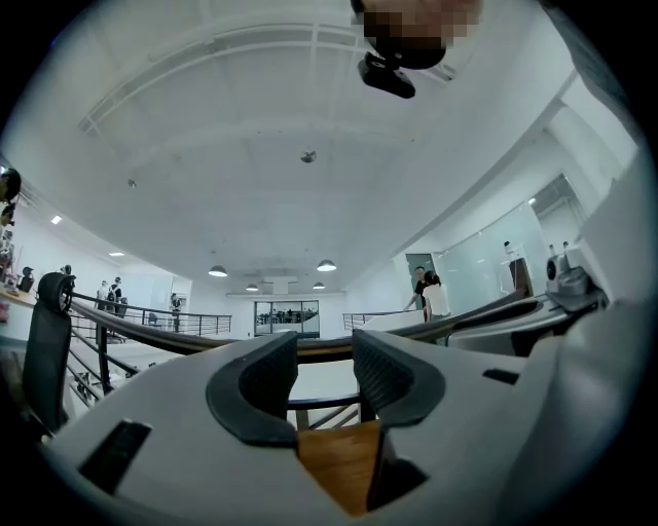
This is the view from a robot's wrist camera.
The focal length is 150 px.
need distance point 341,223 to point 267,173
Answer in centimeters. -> About 195.2 centimeters, straight-line.
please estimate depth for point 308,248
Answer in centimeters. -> About 436.4 centimeters from the camera.
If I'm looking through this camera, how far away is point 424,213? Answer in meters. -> The camera is 1.894 meters from point 424,213.
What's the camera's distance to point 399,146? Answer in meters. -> 1.902 meters, roughly.
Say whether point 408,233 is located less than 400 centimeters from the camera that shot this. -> yes
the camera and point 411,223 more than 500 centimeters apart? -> no
